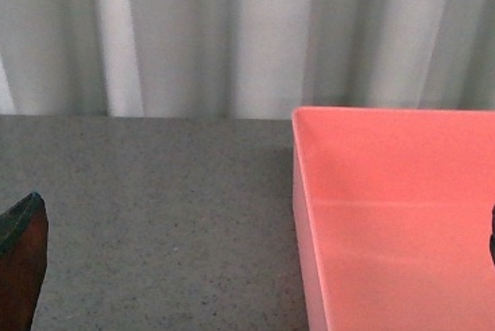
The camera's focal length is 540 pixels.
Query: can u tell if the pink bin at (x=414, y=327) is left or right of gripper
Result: From what I can see, right.
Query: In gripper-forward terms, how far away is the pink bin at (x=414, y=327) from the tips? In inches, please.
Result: I'd say 7.4 in.
